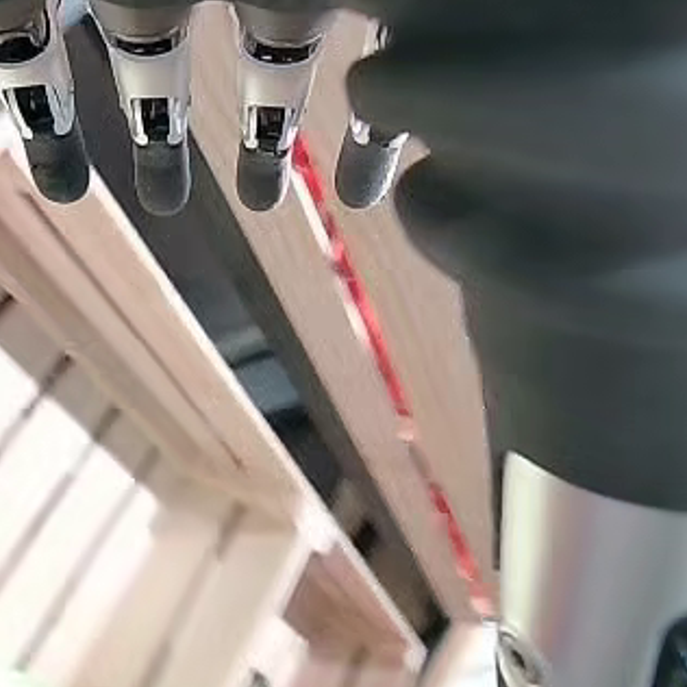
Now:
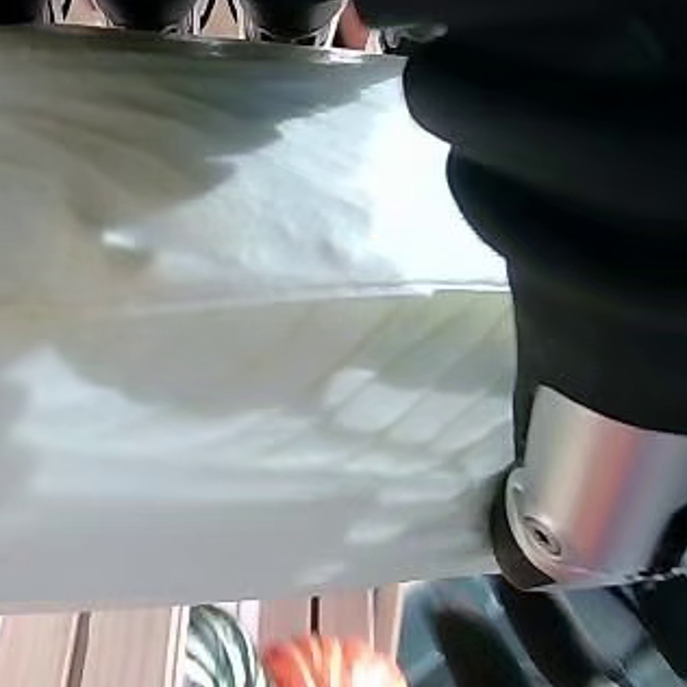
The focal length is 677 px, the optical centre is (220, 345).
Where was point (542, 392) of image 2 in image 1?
on the gripper
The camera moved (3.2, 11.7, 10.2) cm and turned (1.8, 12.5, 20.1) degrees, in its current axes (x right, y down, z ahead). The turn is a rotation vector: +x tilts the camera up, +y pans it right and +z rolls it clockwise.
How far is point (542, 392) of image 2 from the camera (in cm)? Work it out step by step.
Match in image 1: it moves with the camera, so can't triangulate
Depth ≈ 8.2 cm
